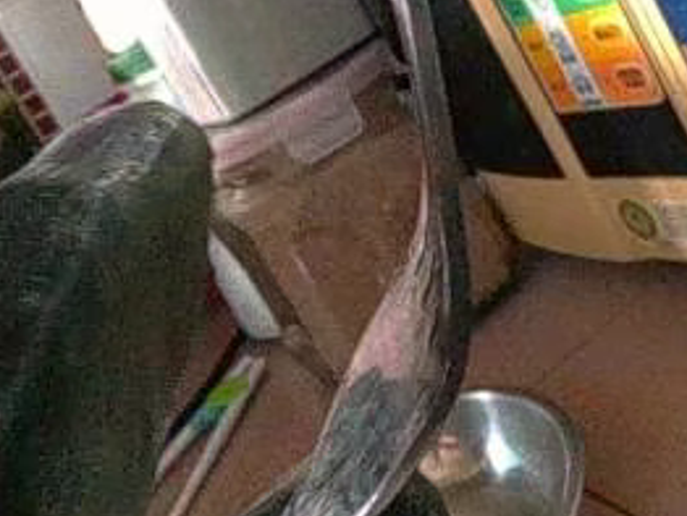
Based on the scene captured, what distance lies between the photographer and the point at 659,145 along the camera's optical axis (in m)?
0.379

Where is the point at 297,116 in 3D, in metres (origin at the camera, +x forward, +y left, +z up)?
(0.496, 0.022, 0.067)

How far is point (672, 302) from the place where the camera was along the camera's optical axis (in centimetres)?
44.1

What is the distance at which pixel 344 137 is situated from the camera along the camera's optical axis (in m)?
0.493

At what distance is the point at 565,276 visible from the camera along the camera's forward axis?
0.521 meters

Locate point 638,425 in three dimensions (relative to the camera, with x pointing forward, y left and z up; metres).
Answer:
(0.386, -0.108, -0.061)

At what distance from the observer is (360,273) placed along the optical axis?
1.659 feet

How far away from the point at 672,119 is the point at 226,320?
429 millimetres

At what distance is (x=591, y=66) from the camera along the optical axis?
1.257ft

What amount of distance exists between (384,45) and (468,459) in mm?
226

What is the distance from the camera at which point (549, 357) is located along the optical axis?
46.3 centimetres

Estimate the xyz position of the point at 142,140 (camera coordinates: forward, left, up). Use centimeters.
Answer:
(9.1, 1.7, 1.0)

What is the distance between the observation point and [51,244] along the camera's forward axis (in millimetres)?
73

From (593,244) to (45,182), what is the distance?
408 mm

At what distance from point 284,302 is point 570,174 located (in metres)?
0.165

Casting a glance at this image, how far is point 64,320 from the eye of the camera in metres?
0.069

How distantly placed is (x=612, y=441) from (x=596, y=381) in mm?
42
